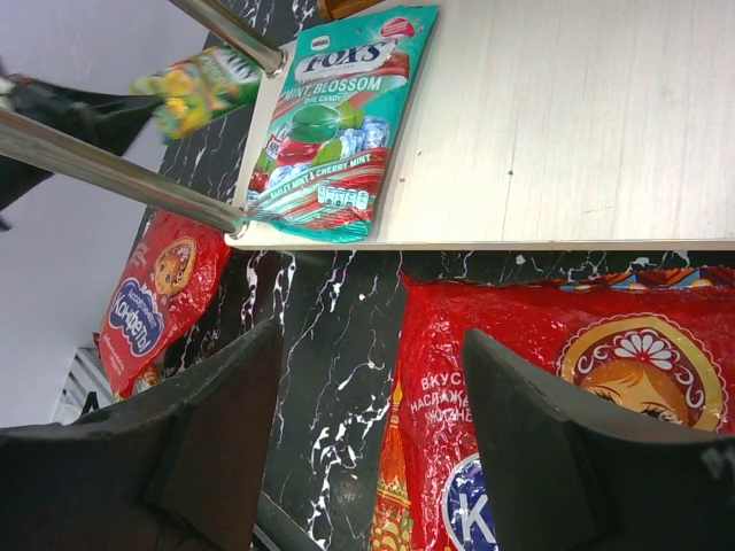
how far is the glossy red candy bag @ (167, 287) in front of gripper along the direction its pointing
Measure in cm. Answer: 21.9 cm
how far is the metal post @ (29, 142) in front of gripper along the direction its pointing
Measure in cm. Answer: 15.9 cm
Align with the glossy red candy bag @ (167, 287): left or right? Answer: left
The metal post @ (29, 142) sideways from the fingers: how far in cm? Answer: left: 20.7 cm
